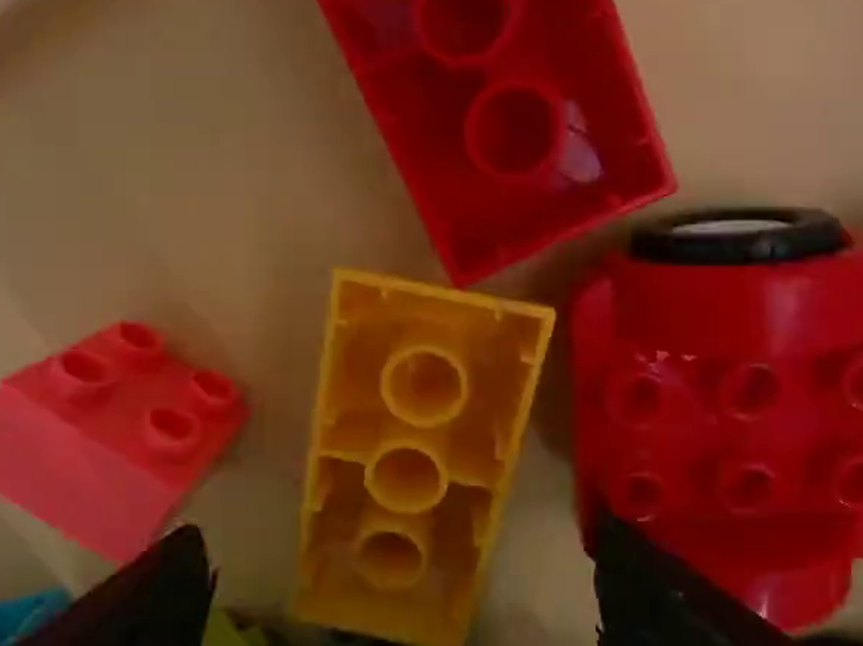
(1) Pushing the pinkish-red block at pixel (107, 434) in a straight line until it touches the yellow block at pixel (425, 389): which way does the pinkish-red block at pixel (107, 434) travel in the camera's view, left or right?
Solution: Right
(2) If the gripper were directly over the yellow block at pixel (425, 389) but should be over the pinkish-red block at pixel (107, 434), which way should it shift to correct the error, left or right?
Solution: Left
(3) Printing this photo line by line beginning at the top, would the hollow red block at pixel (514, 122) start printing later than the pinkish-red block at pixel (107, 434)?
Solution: No
